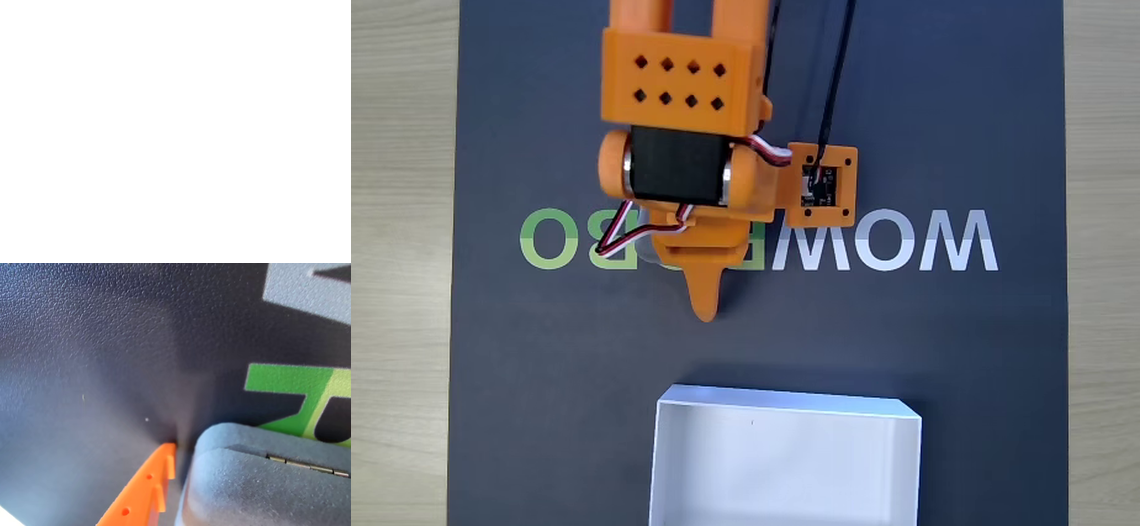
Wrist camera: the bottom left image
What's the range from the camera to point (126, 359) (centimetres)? 9.4 cm.
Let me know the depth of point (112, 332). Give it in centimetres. I'd say 8.8 cm.
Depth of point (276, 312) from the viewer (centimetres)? 7.3 cm or so.
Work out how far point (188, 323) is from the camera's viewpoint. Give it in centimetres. Looks like 8.1 cm.
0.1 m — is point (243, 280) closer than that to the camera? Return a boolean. true
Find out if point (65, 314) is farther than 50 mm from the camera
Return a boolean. true
